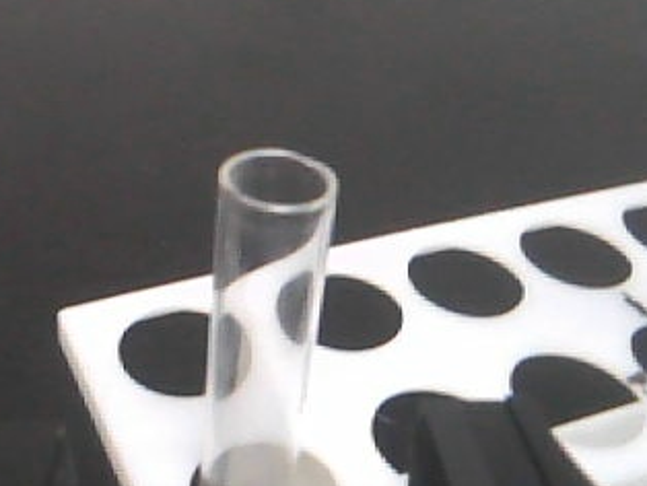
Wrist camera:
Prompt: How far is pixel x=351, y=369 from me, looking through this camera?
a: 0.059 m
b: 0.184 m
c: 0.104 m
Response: b: 0.184 m

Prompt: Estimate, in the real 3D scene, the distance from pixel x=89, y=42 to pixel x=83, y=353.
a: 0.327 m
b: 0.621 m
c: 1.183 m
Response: a: 0.327 m

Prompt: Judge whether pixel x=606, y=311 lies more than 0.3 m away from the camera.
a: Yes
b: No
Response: b: No

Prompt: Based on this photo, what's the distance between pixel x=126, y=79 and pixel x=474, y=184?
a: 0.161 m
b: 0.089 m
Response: a: 0.161 m

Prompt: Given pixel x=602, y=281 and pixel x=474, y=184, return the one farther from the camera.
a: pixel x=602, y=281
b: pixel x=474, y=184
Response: b: pixel x=474, y=184

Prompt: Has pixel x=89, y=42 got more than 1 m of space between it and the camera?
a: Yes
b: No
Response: b: No

